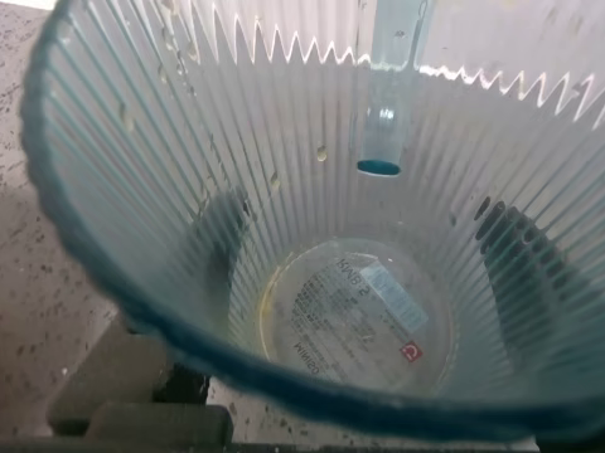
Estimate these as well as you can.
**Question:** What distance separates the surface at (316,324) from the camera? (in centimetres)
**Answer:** approximately 15.0 cm

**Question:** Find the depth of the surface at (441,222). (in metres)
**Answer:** approximately 0.152 m

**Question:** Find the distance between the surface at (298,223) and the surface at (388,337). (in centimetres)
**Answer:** approximately 5.4 cm

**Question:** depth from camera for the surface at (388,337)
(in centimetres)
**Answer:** approximately 14.6 cm

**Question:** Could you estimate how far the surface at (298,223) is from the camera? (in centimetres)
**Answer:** approximately 15.8 cm

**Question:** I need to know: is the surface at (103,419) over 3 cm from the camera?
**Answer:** yes

